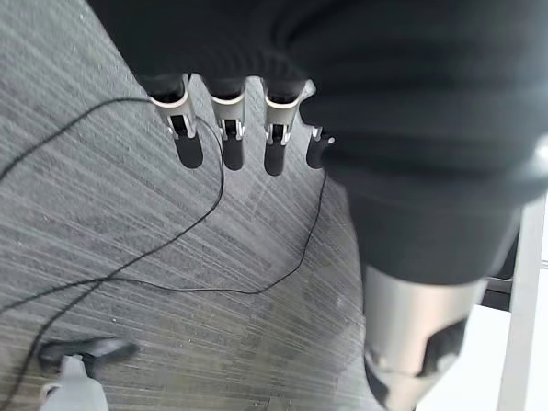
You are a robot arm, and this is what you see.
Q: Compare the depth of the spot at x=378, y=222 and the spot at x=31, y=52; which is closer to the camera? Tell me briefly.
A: Closer: the spot at x=378, y=222
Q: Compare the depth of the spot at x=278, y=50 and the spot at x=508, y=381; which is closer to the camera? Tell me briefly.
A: Closer: the spot at x=278, y=50
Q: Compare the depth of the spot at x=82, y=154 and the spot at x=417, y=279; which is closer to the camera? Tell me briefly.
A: Closer: the spot at x=417, y=279
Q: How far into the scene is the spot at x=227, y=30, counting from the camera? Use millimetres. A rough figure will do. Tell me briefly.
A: Roughly 66 mm.
